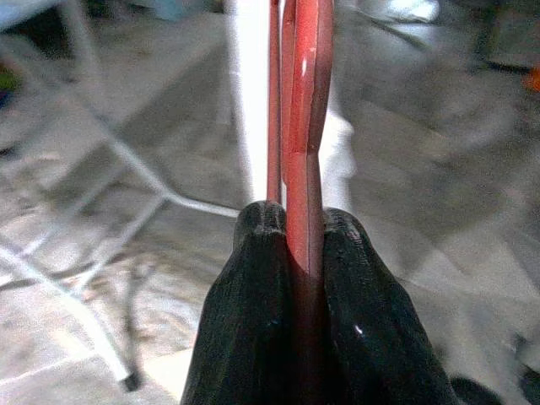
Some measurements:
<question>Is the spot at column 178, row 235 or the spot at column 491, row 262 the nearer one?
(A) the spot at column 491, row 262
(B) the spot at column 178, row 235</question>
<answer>A</answer>
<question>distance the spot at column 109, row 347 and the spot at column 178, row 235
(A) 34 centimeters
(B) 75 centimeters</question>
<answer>A</answer>
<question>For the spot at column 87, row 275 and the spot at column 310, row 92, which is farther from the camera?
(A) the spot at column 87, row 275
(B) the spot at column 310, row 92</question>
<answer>A</answer>
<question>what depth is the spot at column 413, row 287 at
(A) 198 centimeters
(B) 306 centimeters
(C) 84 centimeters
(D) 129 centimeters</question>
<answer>C</answer>
